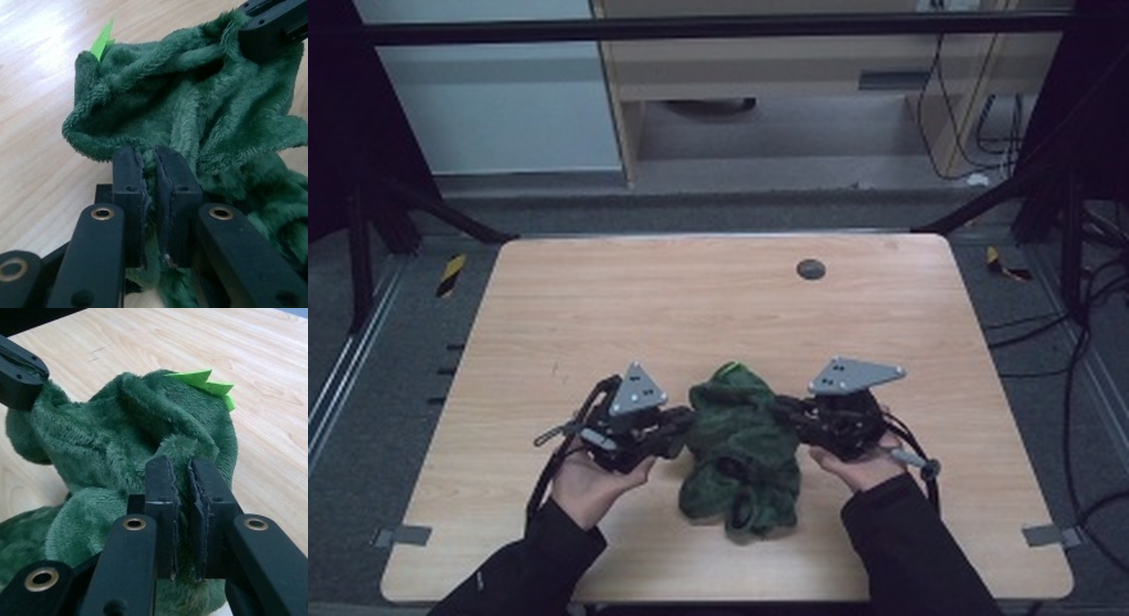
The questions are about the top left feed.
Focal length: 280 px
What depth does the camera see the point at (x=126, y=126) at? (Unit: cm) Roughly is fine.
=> Around 16 cm.
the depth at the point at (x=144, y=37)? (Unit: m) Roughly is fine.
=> Around 0.34 m.
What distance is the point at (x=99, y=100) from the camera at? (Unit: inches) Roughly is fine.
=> Around 6 in.
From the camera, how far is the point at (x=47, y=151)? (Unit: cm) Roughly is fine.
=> Around 24 cm.
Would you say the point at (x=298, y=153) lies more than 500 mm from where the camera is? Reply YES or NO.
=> NO.
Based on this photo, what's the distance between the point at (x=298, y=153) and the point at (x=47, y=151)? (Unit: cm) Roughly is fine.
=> Around 22 cm.
